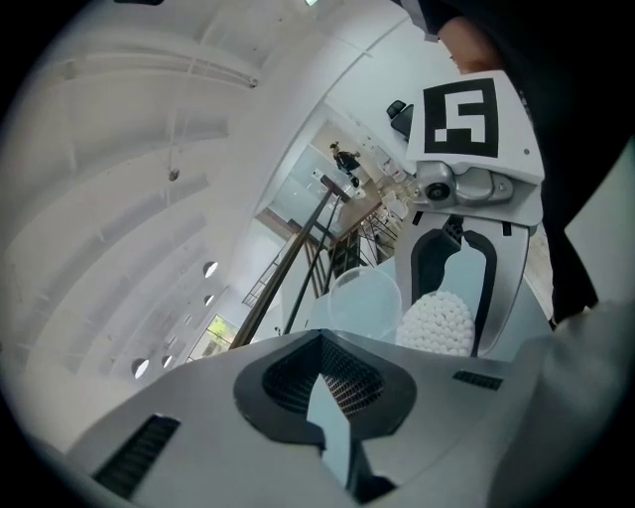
(1) distance from camera to the spot at pixel 226,126? A rough figure will do.
Solution: 2.4 m
(2) Could you tell me how far apart the spot at pixel 228,251 and the spot at pixel 289,323 really are? A rough figure will do.
Solution: 4.9 m
(3) Please tell me the depth of the spot at pixel 411,144 as seen from the camera. A rough figure will do.
Solution: 0.1 m
(4) Distance between the spot at pixel 411,144 and the spot at pixel 250,275 please
A rough figure will do.
Solution: 6.1 m
(5) Please tell me the depth of the spot at pixel 228,251 as seen from the camera. A rough figure will do.
Solution: 4.8 m
